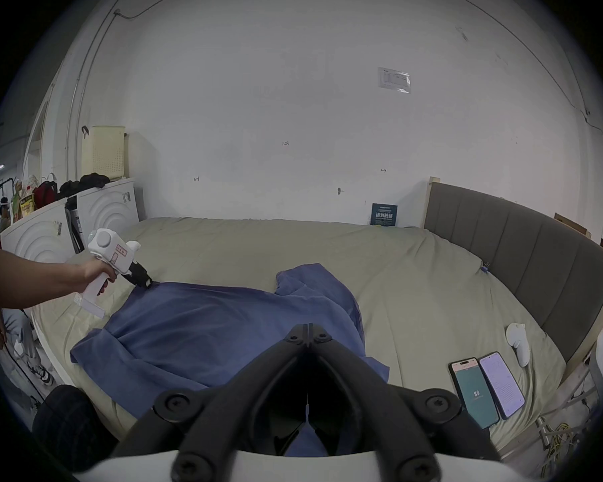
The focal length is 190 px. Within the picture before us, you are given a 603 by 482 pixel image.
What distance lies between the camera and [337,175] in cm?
112.4

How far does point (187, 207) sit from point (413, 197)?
64.26 inches

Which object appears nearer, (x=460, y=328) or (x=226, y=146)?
(x=460, y=328)

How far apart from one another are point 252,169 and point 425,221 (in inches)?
46.05

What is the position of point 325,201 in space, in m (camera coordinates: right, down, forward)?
(0.155, -0.251, 1.189)

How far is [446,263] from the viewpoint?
580mm

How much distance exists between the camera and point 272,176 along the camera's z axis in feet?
3.798

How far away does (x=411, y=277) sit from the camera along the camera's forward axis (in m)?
0.530

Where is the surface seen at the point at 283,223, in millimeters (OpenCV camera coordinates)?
(-103, -104, 1099)

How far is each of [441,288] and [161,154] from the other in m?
1.870

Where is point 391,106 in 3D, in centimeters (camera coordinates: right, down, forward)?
(55.8, -86.3, 92.0)

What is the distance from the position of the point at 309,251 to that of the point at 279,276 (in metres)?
0.228

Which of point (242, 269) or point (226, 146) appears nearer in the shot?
point (242, 269)

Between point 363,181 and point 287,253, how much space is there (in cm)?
74.2

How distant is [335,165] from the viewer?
1.102 m

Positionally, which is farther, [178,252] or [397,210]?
[397,210]

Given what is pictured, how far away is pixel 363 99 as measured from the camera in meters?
0.928

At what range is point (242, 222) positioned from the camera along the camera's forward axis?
1.084 metres

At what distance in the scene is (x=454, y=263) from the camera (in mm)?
568

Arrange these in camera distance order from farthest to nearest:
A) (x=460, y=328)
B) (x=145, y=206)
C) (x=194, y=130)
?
(x=145, y=206), (x=194, y=130), (x=460, y=328)

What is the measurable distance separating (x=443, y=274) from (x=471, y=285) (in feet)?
0.367

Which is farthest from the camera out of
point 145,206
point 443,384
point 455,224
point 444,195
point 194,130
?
point 145,206

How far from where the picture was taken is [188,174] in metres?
1.189
